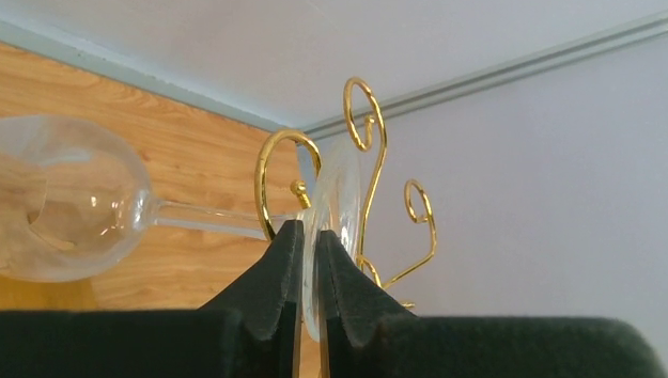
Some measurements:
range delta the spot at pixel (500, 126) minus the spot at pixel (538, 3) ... 21 cm
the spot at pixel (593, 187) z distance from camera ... 76 cm
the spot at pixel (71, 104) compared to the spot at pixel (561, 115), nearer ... the spot at pixel (71, 104)
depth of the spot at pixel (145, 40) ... 53 cm
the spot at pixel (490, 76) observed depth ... 82 cm
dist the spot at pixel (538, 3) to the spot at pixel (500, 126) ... 25 cm
